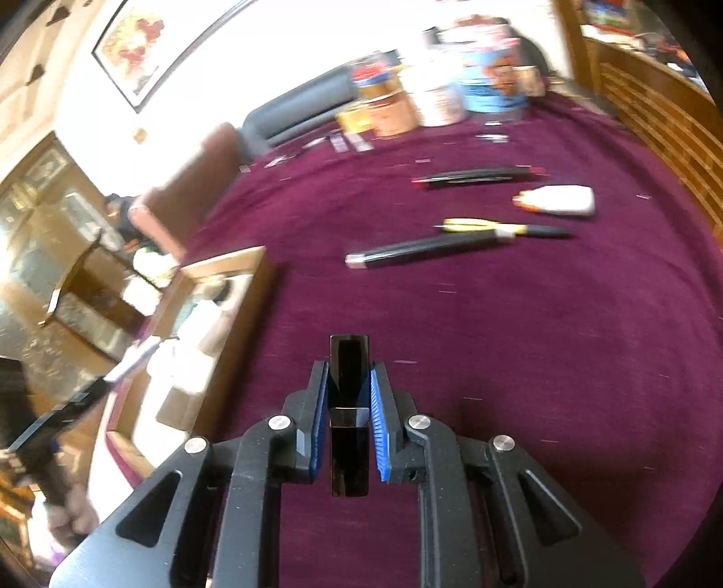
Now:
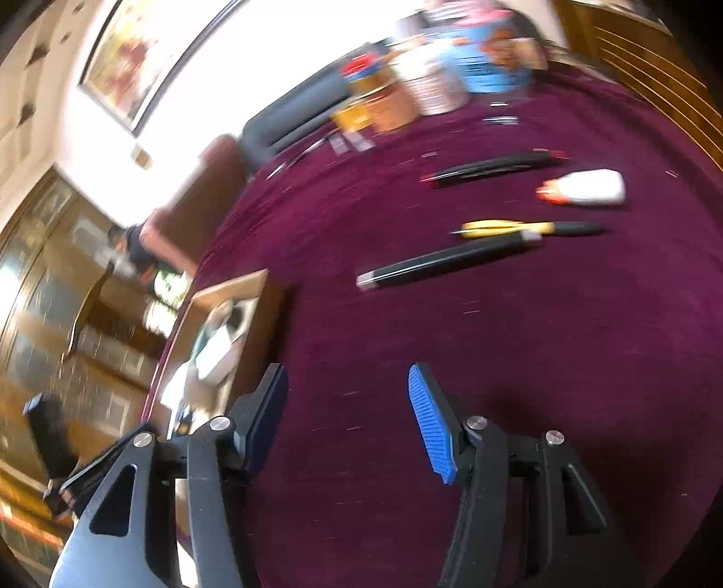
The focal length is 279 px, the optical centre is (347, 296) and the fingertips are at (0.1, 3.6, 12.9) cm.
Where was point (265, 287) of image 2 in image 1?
[261, 262]
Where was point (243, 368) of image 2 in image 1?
[233, 334]
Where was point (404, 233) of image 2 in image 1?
[393, 224]
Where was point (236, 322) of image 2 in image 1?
[225, 295]
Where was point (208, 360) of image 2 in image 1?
[197, 327]
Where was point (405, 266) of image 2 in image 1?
[391, 250]
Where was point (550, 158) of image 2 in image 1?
[530, 174]
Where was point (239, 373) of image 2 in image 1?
[229, 338]
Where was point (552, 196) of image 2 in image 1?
[527, 204]
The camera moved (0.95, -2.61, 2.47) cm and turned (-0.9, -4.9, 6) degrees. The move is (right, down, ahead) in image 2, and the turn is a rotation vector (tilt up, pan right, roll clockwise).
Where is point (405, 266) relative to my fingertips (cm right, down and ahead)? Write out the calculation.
In image 1: (391, 250)
Lens distortion: small
Corrected for the turn = (391, 250) rotated by (0.9, 4.9, -6) degrees = (411, 239)
Disparity in y = 239 - 266 = -27 px
Pixels from centre = 239 - 296 = -57 px
Depth = (focal length · move down - pixels from centre · move ahead) / disparity = (279 · (-2.61) - (-57) · 2.47) / (-27) = (-728.19 - (-140.79)) / (-27) = -587.4 / (-27) = 21.8 cm
Right of the camera = (x - centre x) · depth / focal length = (405 - 347) · 21.8 / 279 = 4.5 cm
Down from the camera = (y - centre y) · depth / focal length = (266 - 296) · 21.8 / 279 = -2.3 cm
Offset = (right, down, depth) - fingertips = (4.5, -2.3, 21.8) - (0.1, 3.6, 12.9) = (4.4, -5.9, 8.9) cm
Between the fingers? no
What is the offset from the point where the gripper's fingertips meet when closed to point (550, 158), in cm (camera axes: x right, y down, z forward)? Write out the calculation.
In image 1: (530, 174)
Lens distortion: large, but it mostly cancels out here
Corrected for the turn = (530, 174) rotated by (0.9, 4.9, -6) degrees = (552, 140)
Disparity in y = 140 - 158 = -18 px
Pixels from centre = 140 - 296 = -156 px
Depth = (focal length · move down - pixels from centre · move ahead) / disparity = (279 · (-2.61) - (-156) · 2.47) / (-18) = (-728.19 - (-385.32)) / (-18) = -342.87 / (-18) = 19.0 cm
Right of the camera ≈ 19.6 cm
Down from the camera ≈ -13.2 cm
Offset = (right, down, depth) - fingertips = (19.6, -13.2, 19.0) - (0.1, 3.6, 12.9) = (19.5, -16.8, 6.1) cm
Between the fingers? no
